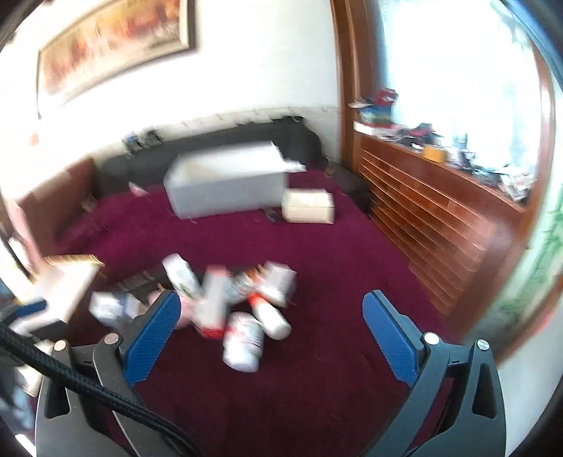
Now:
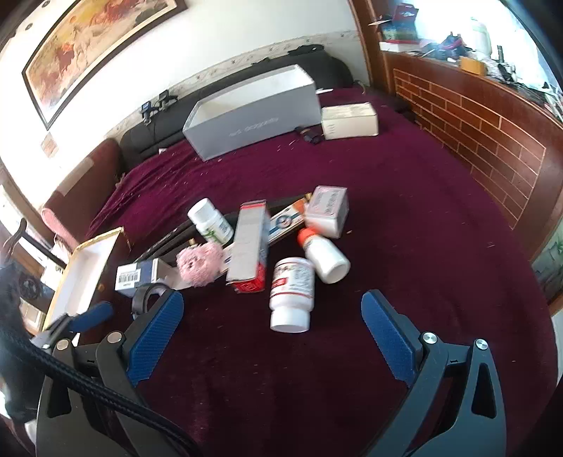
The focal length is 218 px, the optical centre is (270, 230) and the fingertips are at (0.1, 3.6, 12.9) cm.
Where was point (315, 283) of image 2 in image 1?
[264, 337]
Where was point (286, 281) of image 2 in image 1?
[243, 334]
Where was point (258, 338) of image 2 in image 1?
[219, 373]
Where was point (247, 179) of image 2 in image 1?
[215, 245]
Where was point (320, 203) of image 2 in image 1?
[274, 280]
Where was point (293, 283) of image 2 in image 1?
[248, 336]
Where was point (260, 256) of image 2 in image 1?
[223, 313]
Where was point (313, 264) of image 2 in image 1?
[263, 324]
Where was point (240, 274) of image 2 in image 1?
[207, 324]
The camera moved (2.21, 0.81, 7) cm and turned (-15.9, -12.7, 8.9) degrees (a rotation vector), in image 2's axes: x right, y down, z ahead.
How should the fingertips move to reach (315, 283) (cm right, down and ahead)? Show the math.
In image 1: (264, 337)
Lens distortion: too large to triangulate
Depth by eye ≈ 19.9 cm
Right of the camera ≈ 4.2 cm
Down from the camera ≈ 5.0 cm
From the fingertips = (right, down, depth) - fingertips = (4.2, 5.0, 19.9) - (0.1, 3.6, 12.9) = (4.1, 1.4, 7.0) cm
Would the fingertips close on that exact spot? no
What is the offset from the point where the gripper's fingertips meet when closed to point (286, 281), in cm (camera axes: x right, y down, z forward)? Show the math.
In image 1: (243, 334)
Lens distortion: too large to triangulate
Depth by eye ≈ 17.3 cm
Right of the camera = (x - centre x) × depth / focal length = (286 - 270) × 17.3 / 218 = 1.3 cm
Down from the camera = (y - centre y) × depth / focal length = (281 - 230) × 17.3 / 218 = 4.0 cm
From the fingertips = (right, down, depth) - fingertips = (1.3, 4.0, 17.3) - (0.1, 3.6, 12.9) = (1.2, 0.4, 4.4) cm
Would the fingertips close on that exact spot? no
